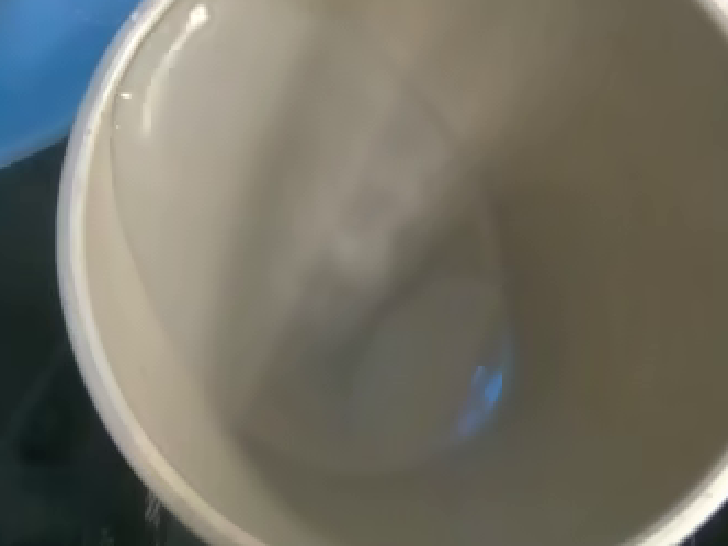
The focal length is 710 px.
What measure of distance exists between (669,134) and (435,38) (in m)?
0.035

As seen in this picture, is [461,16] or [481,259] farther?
[481,259]

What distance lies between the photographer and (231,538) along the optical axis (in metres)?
0.063

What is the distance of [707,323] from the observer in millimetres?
84

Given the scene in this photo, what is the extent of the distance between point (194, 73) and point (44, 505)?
0.054 m

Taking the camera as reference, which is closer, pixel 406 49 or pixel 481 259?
pixel 406 49

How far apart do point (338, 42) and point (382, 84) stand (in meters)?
0.011

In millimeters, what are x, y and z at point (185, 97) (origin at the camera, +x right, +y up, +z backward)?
(-23, 23, -92)

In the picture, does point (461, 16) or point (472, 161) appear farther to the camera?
point (472, 161)

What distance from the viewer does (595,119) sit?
0.329 feet

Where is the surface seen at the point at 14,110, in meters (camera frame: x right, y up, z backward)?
(-0.054, 0.025, -0.110)

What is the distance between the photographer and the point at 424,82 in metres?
0.110

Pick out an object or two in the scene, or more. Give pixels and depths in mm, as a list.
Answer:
- cream cup [441,251]: 127 mm

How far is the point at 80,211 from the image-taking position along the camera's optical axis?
0.232 feet

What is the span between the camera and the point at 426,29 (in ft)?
0.334

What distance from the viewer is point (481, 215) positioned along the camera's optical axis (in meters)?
0.125

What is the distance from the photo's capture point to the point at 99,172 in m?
0.075

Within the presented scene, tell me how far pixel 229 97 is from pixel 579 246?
0.058m
